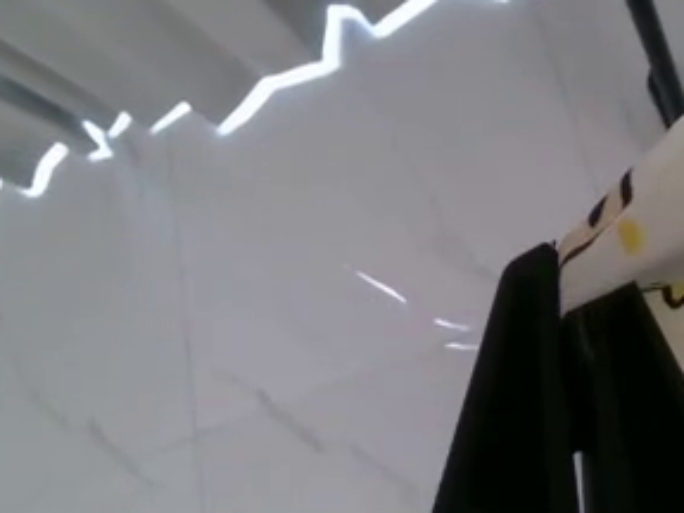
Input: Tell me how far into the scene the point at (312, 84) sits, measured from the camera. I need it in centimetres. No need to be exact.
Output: 149 cm
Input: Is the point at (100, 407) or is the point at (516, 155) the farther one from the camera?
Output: The point at (100, 407)
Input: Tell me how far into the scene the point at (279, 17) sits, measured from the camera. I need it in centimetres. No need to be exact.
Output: 139 cm
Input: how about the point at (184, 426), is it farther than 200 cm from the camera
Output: No
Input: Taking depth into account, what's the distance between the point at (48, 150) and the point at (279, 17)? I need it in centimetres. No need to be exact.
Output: 61 cm
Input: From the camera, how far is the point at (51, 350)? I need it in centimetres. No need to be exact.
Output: 161 cm
